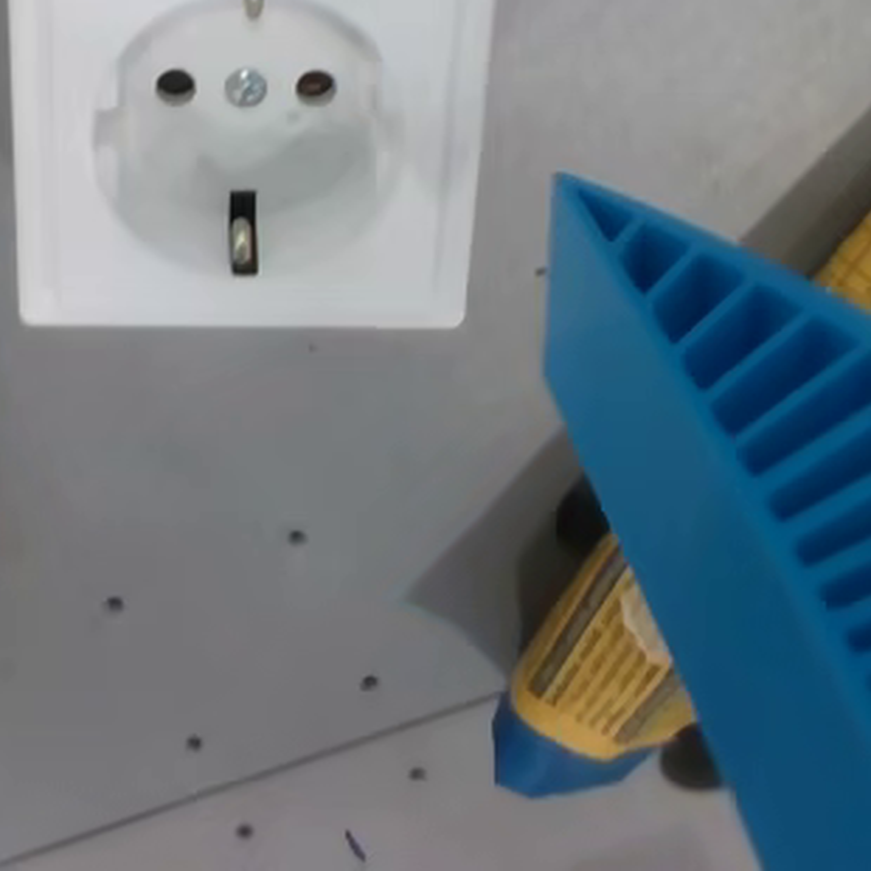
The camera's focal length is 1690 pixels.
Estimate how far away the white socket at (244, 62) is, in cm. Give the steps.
Physical size ~ 6.0 cm
Opposite edges: (11, 61), (486, 65)
Apparent size = sqrt((486 - 11)**2 + (65 - 61)**2) = 475 px
Distance = focal length * physical size / apparent size = 1690 * 6.0 / 475 = 21.3 cm
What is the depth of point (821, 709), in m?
0.099
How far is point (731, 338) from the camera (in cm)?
12.4
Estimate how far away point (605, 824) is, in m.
0.338
